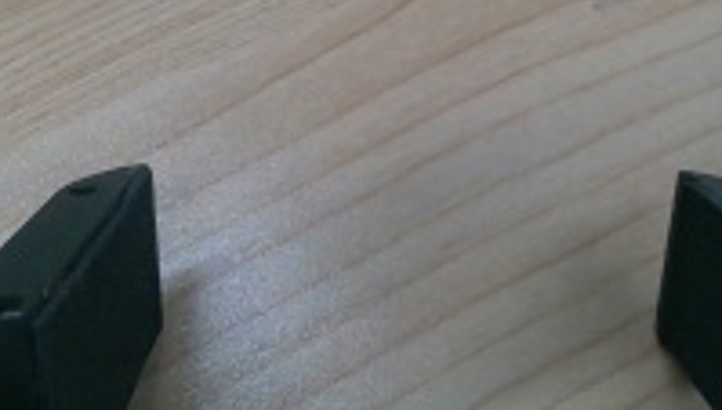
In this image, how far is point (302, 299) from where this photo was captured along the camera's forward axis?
0.355 ft

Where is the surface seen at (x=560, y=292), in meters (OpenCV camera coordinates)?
(0.027, 0.012, 0.110)

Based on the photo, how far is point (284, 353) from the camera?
105 millimetres

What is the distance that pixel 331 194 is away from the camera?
11.6 centimetres

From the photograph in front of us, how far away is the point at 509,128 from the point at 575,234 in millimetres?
19

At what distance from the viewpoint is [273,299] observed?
0.108m

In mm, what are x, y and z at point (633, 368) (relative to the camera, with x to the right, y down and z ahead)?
(36, 21, 105)

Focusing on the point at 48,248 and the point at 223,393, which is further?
the point at 223,393

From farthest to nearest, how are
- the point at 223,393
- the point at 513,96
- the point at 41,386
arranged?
the point at 513,96
the point at 223,393
the point at 41,386

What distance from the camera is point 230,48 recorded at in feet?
0.415

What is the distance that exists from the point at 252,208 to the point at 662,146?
6.3 cm

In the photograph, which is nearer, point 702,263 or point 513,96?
point 702,263

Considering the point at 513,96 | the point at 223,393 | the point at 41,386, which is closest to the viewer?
the point at 41,386

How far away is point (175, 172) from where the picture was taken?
116 millimetres

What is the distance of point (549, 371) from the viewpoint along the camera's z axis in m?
0.105

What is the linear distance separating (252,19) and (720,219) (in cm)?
8.1

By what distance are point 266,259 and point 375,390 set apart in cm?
2.3

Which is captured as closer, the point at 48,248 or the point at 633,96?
the point at 48,248

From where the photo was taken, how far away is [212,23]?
129mm

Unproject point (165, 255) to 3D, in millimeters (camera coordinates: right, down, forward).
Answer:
(-28, 7, 110)

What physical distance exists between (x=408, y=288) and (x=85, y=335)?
0.049 m

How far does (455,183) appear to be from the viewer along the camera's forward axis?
0.384 feet
